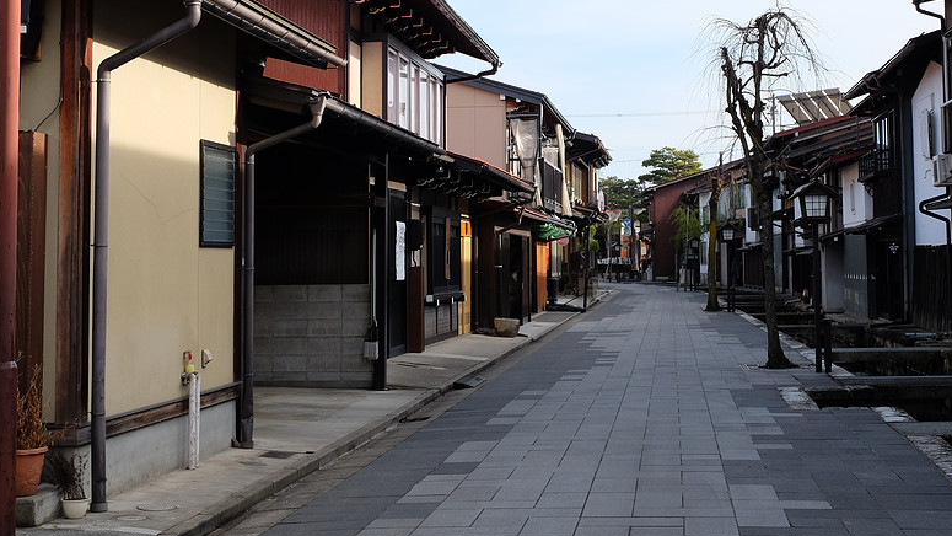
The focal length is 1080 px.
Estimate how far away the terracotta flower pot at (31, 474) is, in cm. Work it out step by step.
Edges: (32, 447), (31, 495)
True size ≈ 33.9 cm
Size in pixels = √((32 − 31)² + (495 − 447)²) = 48 px
Distance from the camera = focal length × true size / size in pixels = 1080 × 33.9 / 48 = 762.8 cm
